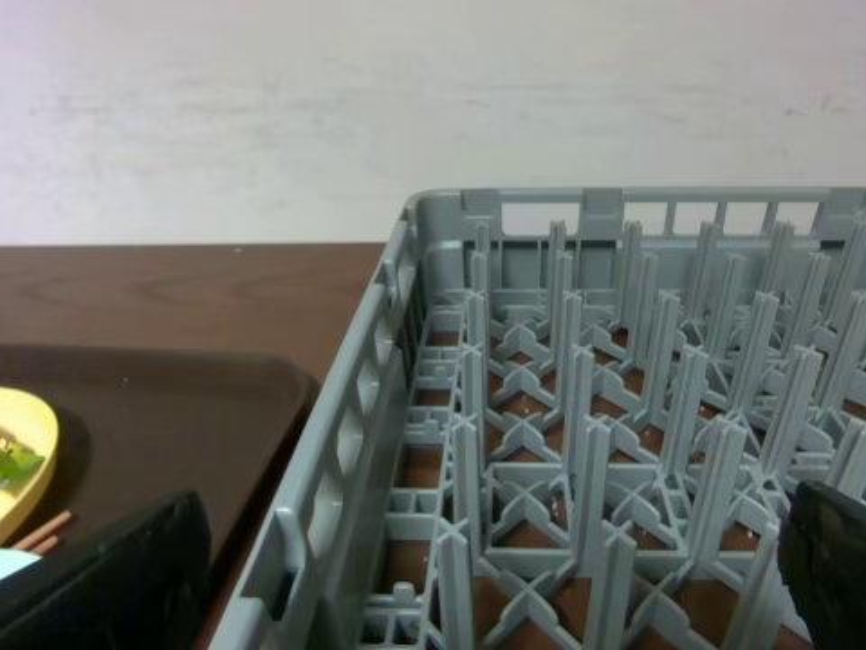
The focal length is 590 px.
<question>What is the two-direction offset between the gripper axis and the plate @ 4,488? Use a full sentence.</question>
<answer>To center the plate @ 4,488 on the tool axis, the gripper moves 256 mm left and 137 mm down.</answer>
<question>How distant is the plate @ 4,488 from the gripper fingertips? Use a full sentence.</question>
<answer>Measured from the fingertips, the plate @ 4,488 is 336 mm away.</answer>
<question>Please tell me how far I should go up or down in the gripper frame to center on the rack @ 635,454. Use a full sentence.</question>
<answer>The up/down move of the end effector in its own frame that lines it up with the rack @ 635,454 is 133 mm down.</answer>
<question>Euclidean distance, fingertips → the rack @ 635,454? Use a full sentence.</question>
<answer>The straight-line distance between the gripper tips and the rack @ 635,454 is 253 mm.</answer>
